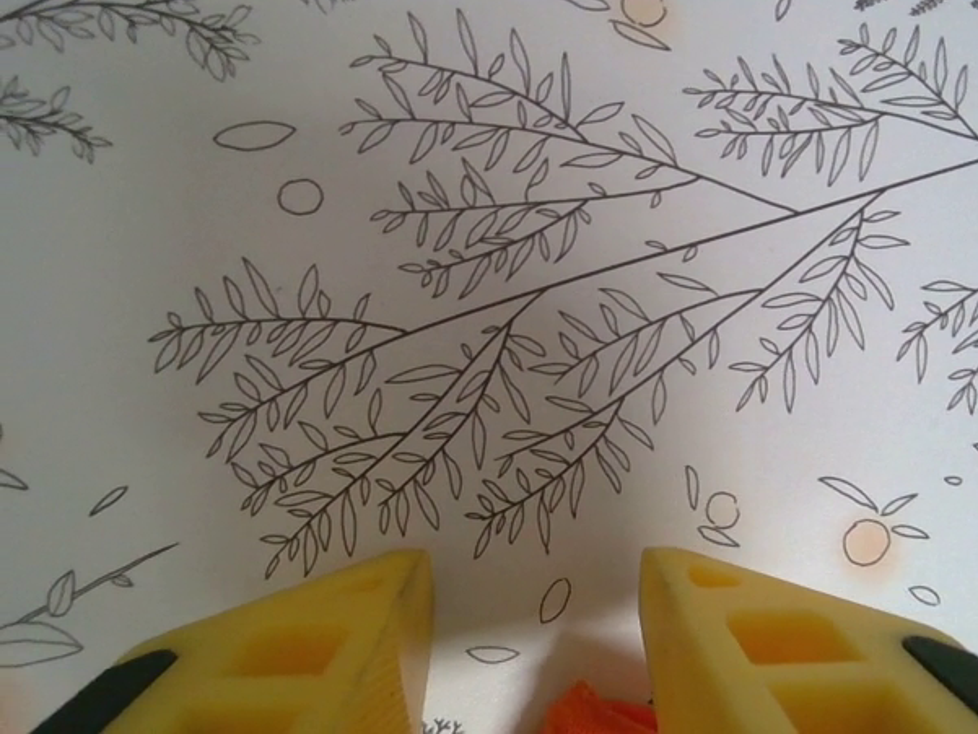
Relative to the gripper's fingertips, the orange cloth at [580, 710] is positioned 0.01 meters to the right, 0.02 meters down and 0.01 meters back.
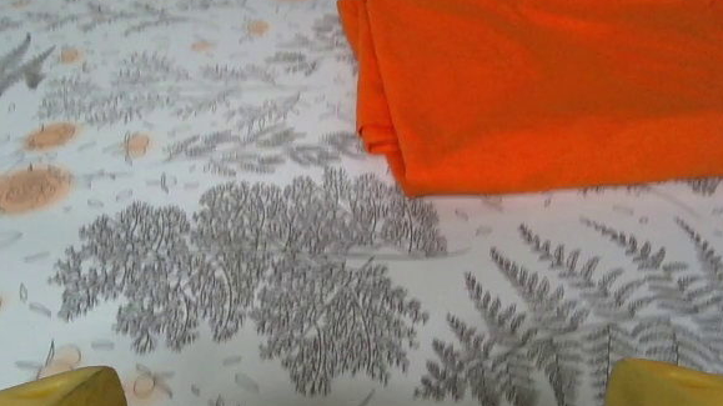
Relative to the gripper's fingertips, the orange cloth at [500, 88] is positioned 0.07 meters to the right, 0.02 meters up and 0.18 meters forward.
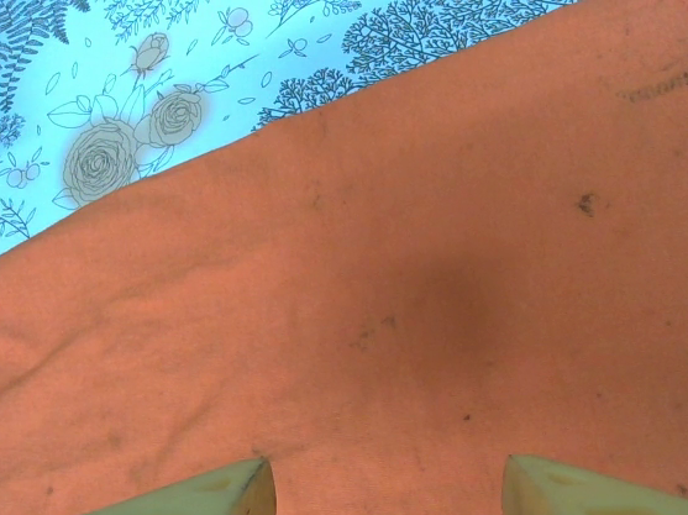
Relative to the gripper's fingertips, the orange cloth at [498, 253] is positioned 0.04 meters to the right, 0.02 meters up and 0.08 meters forward.
